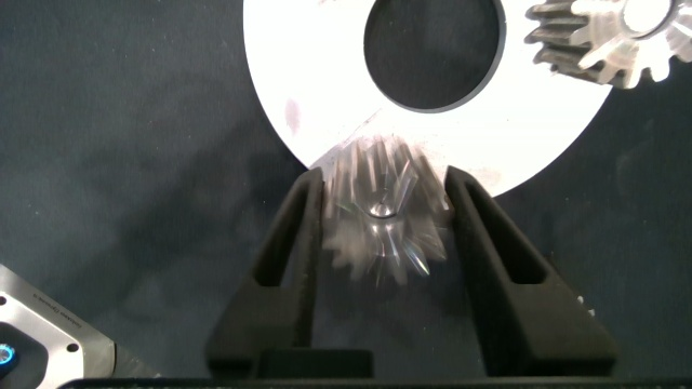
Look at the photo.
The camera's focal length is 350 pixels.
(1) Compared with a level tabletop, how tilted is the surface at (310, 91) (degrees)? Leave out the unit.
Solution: 4
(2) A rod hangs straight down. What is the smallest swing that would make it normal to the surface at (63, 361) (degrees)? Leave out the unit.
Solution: 21
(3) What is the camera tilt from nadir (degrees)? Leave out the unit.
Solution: 26
